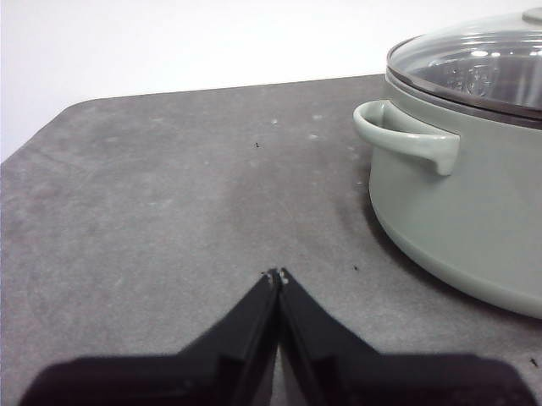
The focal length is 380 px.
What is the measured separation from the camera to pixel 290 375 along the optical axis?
99mm

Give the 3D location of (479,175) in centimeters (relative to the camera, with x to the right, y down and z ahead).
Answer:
(10.8, -1.5, 20.7)

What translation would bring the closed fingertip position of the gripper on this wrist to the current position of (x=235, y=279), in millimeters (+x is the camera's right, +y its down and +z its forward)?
(-33, 32, 164)

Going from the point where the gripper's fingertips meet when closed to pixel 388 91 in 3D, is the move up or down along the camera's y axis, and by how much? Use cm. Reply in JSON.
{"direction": "up", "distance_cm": 10.4}

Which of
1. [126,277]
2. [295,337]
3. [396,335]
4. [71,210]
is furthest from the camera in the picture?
[71,210]

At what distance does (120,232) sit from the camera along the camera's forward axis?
358mm

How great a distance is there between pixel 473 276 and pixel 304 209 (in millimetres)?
171

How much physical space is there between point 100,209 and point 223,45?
1.441ft

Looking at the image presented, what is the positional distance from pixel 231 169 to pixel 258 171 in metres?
0.034

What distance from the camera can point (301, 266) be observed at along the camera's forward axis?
12.00 inches

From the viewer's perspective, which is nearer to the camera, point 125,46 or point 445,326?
point 445,326

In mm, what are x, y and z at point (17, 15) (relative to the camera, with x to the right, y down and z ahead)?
(-443, -321, 652)

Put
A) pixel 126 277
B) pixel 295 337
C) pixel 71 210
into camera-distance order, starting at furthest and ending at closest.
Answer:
pixel 71 210 → pixel 126 277 → pixel 295 337

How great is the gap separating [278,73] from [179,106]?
0.205 m

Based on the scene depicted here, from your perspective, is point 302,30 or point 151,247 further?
point 302,30

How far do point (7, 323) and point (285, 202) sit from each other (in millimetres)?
245

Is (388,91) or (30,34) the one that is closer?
(388,91)

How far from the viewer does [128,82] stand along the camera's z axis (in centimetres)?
72.7

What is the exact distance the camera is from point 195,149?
0.510 m

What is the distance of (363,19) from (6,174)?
622mm

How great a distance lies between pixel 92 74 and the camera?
0.713 m

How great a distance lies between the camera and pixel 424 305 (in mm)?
264

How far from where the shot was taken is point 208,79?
0.739 meters

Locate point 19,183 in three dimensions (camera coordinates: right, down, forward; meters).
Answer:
(-0.304, -0.023, 0.454)

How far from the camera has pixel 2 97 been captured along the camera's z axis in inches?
28.17

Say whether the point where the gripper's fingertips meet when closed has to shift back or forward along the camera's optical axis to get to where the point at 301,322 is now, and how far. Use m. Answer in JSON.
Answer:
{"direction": "back", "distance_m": 0.041}

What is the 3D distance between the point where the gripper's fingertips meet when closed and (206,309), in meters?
0.157
